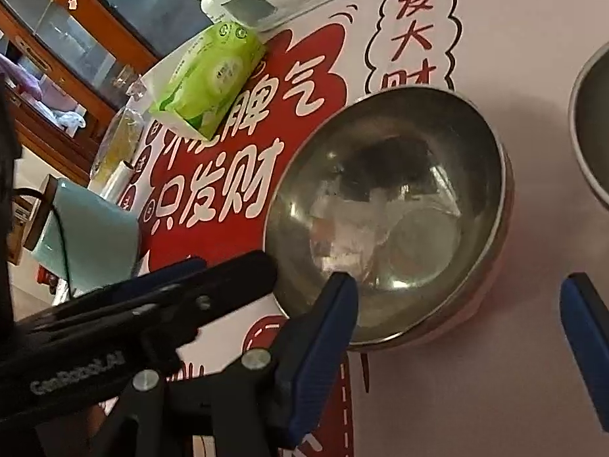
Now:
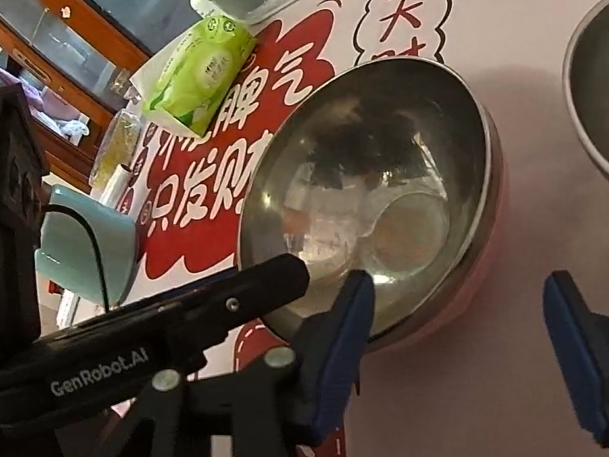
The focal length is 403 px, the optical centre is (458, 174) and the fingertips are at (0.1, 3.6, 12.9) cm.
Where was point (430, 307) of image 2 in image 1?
[444, 312]
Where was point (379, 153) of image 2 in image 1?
[395, 170]
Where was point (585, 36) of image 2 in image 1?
[589, 76]
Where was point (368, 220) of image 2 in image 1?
[383, 230]
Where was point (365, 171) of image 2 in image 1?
[382, 186]
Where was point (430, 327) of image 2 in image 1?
[440, 330]
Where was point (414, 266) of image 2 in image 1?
[427, 274]
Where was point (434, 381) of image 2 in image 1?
[442, 379]
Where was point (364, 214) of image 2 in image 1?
[380, 224]
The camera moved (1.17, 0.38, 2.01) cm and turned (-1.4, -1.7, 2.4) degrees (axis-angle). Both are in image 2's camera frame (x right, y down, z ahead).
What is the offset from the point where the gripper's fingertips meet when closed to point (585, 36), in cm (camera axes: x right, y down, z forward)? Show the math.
Same point in image 1: (589, 76)
Lens distortion: too large to triangulate
Depth ≈ 14.2 cm
Right of the camera ≈ 4.9 cm
Down from the camera ≈ -5.3 cm
From the fingertips = (right, down, depth) - fingertips = (4.9, -5.3, 14.2) - (0.1, 3.6, 12.9) = (4.8, -8.9, 1.3) cm
Would the fingertips close on that exact spot? no
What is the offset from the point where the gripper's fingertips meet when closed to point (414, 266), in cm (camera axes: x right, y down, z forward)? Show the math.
Same point in image 1: (427, 274)
Lens distortion: small
With the camera's turn undone = (427, 274) rotated by (1.4, 1.7, -2.4) degrees = (443, 264)
Parallax in x = 443 - 414 = 29 px
Pixels from centre = 443 - 458 = -15 px
Depth = (focal length * move right - pixels from centre * move ahead) / parallax = (403 * 1.17 - (-15) * 2.01) / 29 = (471.51 - (-30.15)) / 29 = 501.66 / 29 = 17.3 cm
Right of the camera ≈ -1.9 cm
Down from the camera ≈ 4.1 cm
From the fingertips = (right, down, depth) - fingertips = (-1.9, 4.1, 17.3) - (0.1, 3.6, 12.9) = (-2.0, 0.5, 4.4) cm
Would the fingertips close on that exact spot? no
